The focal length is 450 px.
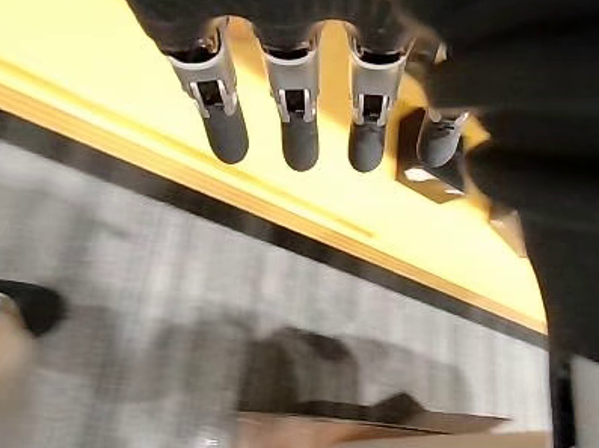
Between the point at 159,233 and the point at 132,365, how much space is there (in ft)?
0.55

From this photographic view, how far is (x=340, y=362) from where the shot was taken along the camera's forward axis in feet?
2.42

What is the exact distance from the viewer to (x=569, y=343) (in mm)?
59

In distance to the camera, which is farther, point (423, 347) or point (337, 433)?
point (423, 347)

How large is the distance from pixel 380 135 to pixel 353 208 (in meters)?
0.38

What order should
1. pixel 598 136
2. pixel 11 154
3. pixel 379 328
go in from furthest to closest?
pixel 379 328, pixel 11 154, pixel 598 136

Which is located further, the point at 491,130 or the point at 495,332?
the point at 495,332

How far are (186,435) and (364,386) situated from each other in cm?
30.1

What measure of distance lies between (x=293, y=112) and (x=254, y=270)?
0.54m

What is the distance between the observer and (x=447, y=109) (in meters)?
0.07

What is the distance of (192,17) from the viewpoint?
8.7 centimetres

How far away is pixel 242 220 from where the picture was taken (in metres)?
0.69

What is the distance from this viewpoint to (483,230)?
0.69 meters

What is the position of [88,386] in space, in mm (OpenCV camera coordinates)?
(-237, 185, 540)

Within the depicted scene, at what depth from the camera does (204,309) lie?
63.2 cm

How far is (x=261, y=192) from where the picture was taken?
19.04 inches

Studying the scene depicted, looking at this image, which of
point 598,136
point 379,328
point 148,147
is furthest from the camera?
point 379,328

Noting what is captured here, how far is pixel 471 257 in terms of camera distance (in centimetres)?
65.6

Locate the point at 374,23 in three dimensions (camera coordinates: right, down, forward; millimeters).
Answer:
(14, -37, 83)

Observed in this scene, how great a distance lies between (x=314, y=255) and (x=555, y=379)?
0.69 meters

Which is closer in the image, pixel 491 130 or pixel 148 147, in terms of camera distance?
pixel 491 130

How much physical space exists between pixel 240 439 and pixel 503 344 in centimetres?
67.2

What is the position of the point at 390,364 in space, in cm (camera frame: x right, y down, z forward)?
(16.3, 25.2, 79.5)
